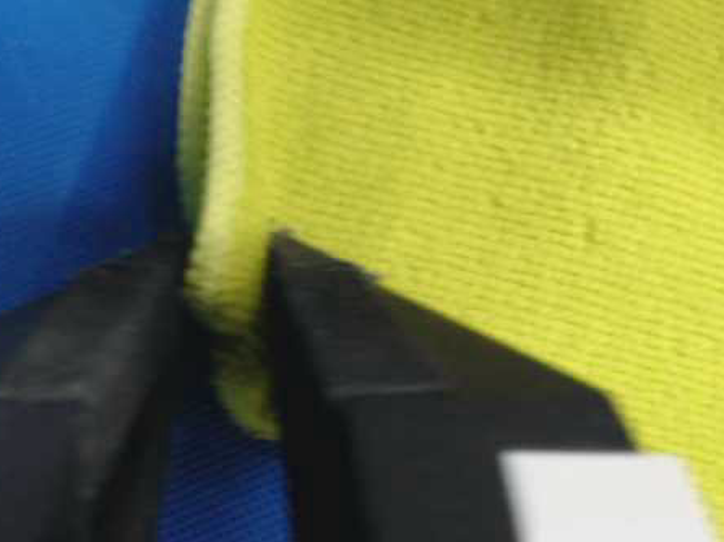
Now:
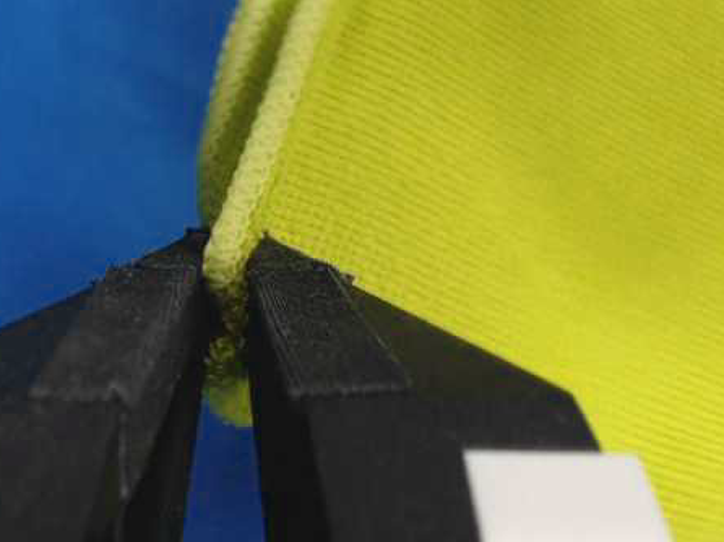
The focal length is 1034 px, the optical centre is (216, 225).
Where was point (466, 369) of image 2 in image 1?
on the gripper
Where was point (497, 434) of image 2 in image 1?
on the gripper
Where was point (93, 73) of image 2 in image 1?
out of view
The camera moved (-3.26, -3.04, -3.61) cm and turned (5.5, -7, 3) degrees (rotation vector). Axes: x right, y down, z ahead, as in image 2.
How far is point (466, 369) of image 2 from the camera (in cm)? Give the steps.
Same point in image 1: it moves with the camera, so can't triangulate
Depth by eye ~ 8.7 cm
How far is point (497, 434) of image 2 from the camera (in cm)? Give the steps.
Same point in image 1: it moves with the camera, so can't triangulate
Depth by eye ~ 7.4 cm
